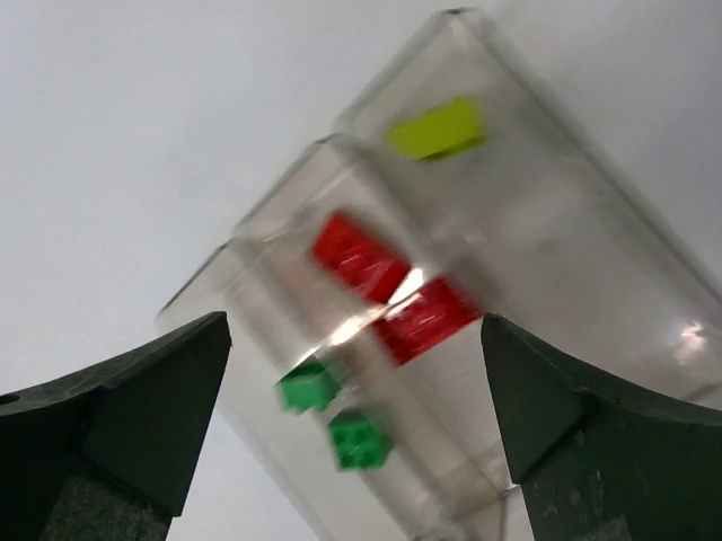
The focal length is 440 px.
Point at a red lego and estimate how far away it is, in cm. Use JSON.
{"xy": [344, 248], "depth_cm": 26.4}
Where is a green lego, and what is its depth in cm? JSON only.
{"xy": [447, 130], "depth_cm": 22.0}
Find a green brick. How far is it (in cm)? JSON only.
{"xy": [307, 388], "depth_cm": 27.1}
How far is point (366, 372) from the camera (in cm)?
29.5
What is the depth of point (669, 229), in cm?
22.5
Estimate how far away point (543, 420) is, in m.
0.096
